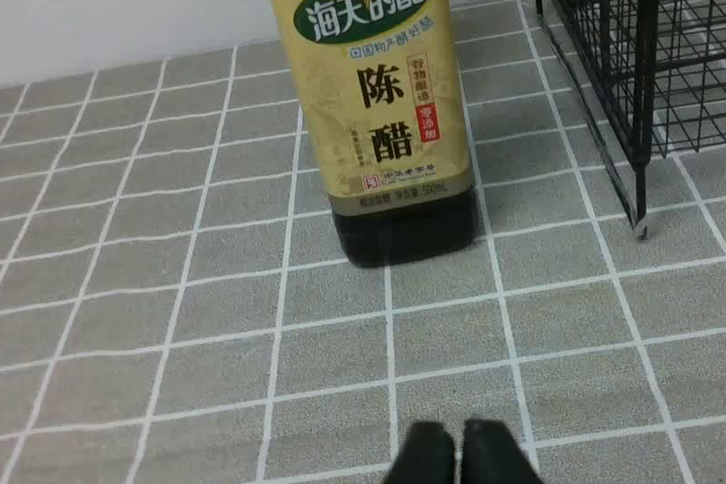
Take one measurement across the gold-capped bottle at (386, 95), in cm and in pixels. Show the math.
Real size ≈ 6.8 cm
Opposite edges: (301, 108), (461, 85)
Size in pixels = √((461 - 301)² + (108 - 85)²) = 162 px
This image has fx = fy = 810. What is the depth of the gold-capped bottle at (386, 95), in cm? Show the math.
Distance = focal length · real size / size in pixels = 810 · 6.8 / 162 = 34.0 cm
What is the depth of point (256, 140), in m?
0.491
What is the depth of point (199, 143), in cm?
49.6
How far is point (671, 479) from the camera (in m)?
0.288
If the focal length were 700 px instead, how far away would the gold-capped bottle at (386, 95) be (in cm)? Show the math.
Distance = focal length · real size / size in pixels = 700 · 6.8 / 162 = 29.4 cm
